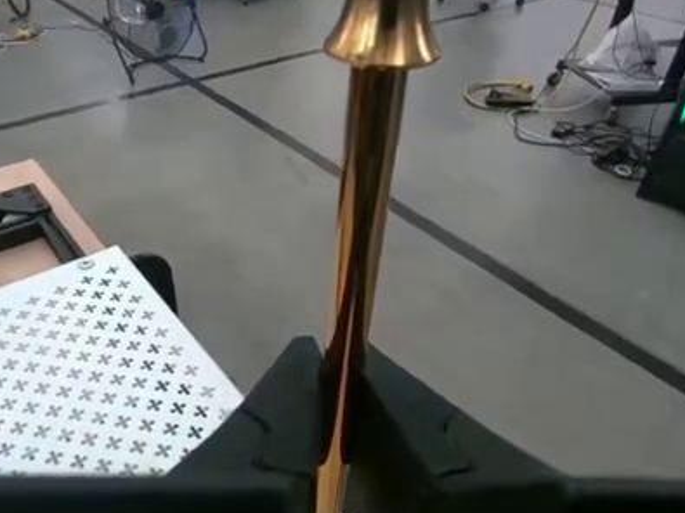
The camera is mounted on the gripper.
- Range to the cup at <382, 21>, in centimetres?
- 7.1 cm
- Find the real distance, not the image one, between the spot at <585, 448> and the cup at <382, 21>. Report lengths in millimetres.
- 1541 mm
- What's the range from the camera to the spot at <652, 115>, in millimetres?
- 2882 mm
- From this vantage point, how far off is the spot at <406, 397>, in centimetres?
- 7.9 cm
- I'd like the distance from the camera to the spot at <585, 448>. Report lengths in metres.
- 1.416 m
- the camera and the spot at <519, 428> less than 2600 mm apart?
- yes
